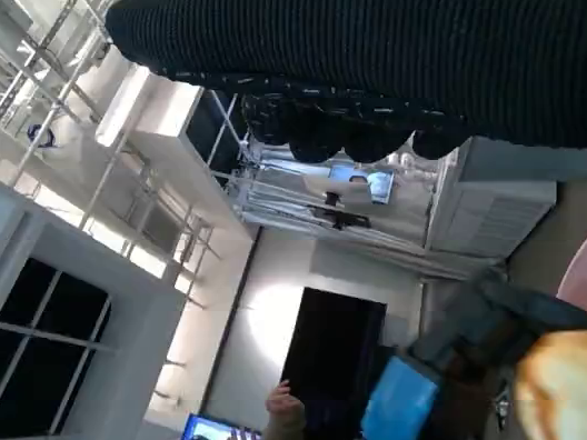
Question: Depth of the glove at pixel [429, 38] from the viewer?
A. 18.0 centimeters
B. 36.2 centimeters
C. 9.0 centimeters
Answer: C

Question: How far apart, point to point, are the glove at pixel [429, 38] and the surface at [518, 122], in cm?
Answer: 2.6 centimeters

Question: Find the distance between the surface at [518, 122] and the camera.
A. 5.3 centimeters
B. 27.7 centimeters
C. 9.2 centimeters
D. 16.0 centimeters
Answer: C

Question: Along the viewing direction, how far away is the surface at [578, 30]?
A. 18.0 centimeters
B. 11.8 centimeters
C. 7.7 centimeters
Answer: C

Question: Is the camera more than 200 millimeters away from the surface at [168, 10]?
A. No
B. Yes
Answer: A

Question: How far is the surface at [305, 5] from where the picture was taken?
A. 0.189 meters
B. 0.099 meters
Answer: B

